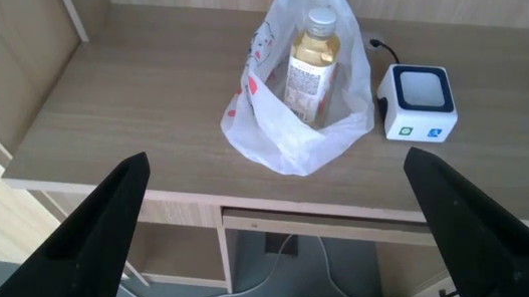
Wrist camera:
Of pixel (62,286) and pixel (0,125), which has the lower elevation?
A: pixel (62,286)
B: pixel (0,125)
B: pixel (0,125)
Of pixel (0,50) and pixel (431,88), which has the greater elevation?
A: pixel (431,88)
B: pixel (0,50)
B: pixel (0,50)
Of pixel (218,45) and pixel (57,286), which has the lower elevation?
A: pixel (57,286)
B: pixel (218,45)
B: pixel (218,45)
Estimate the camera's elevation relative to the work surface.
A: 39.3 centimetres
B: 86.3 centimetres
A: 39.3 centimetres
